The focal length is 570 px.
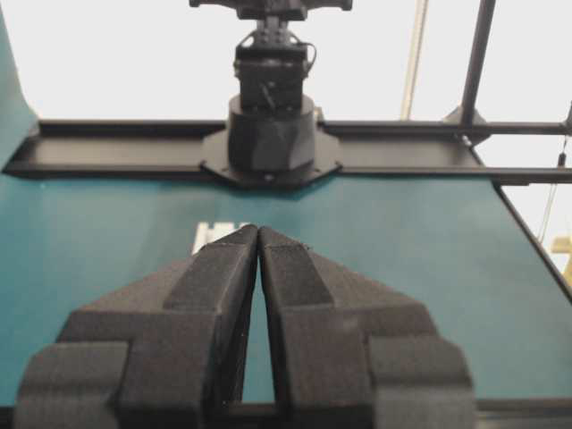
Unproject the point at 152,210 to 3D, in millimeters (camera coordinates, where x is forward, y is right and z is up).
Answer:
(705, -153, 1)

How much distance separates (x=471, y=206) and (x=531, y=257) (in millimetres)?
118

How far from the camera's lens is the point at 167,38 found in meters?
1.16

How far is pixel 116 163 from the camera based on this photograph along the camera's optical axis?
818 mm

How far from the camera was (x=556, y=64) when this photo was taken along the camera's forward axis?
130.5 cm

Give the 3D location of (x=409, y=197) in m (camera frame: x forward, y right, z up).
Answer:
(0.736, 0.173, 0.018)

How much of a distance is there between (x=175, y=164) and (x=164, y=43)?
1.492ft

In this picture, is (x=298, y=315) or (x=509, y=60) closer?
(x=298, y=315)

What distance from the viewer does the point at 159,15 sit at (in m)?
1.14

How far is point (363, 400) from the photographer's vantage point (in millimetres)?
80

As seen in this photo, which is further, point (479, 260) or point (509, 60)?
point (509, 60)

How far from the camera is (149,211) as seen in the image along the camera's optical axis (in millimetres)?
703

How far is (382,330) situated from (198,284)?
0.126 ft

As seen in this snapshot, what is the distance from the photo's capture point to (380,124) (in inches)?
36.41

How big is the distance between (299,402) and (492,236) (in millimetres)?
620

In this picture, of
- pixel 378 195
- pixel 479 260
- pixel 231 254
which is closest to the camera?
pixel 231 254

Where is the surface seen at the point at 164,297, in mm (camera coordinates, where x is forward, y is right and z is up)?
(103, -20, -16)

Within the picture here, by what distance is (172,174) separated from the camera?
772 mm

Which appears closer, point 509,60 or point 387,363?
point 387,363

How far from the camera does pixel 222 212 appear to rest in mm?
701

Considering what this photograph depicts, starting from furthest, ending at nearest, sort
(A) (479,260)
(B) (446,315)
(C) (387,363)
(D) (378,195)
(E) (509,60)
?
(E) (509,60)
(D) (378,195)
(A) (479,260)
(B) (446,315)
(C) (387,363)

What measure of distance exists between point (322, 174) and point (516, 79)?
0.80 meters
